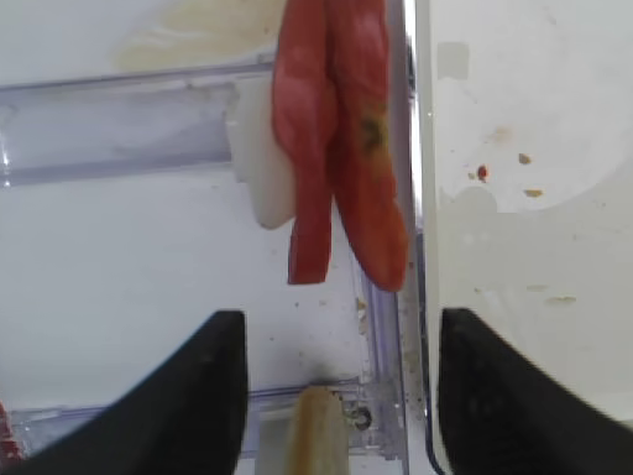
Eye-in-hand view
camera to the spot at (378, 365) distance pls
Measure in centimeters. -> 25.7 cm.
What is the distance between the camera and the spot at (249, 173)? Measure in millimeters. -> 164 mm.
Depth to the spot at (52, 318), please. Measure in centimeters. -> 24.8 cm.
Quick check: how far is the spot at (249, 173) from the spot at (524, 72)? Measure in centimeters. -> 10.1 cm.
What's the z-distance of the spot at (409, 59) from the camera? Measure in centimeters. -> 19.7 cm.
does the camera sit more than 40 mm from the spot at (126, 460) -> Yes.
